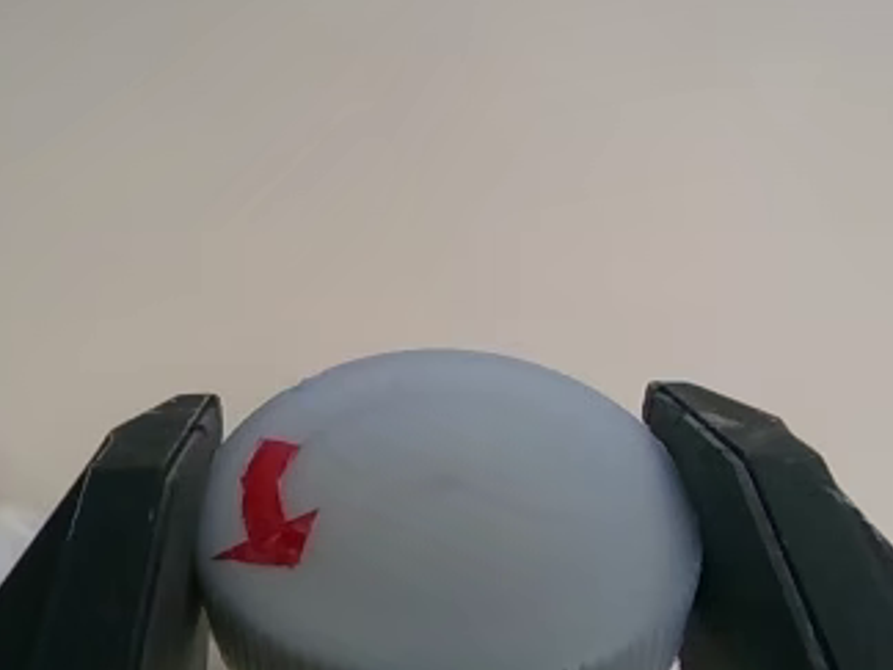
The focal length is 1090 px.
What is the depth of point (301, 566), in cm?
10.2
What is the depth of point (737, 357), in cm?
30.2
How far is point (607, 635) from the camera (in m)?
0.10
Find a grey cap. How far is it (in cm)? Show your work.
Position in the image: (450, 550)
Edges: (199, 558), (695, 558)
Size in the image = 695 - 199 = 496 px
True size ~ 4.8 cm
Depth = focal length * true size / size in the image = 1090 * 4.8 / 496 = 10.5 cm
